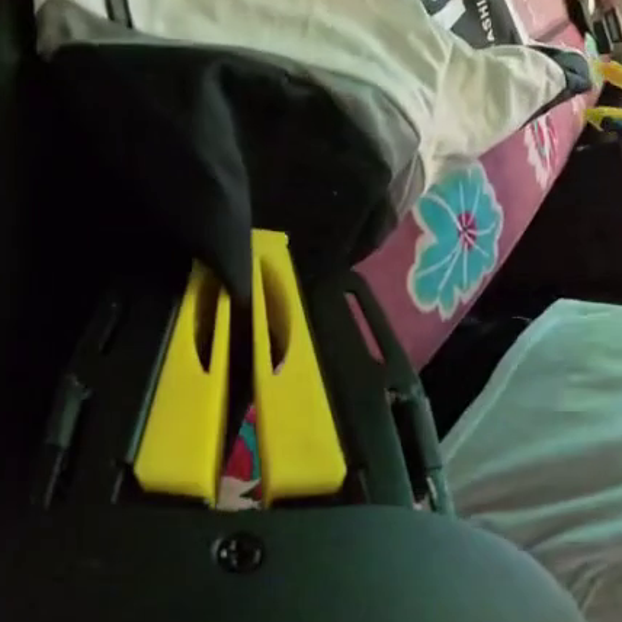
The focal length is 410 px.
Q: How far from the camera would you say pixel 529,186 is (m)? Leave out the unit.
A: 0.50
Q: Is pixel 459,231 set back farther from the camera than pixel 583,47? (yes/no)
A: No.
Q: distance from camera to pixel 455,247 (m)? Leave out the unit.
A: 0.39
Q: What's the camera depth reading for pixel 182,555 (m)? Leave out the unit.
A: 0.05
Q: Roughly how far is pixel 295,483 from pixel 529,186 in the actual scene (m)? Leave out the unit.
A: 0.56
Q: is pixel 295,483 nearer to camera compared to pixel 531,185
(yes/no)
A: Yes.
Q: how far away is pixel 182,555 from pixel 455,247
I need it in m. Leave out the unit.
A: 0.39
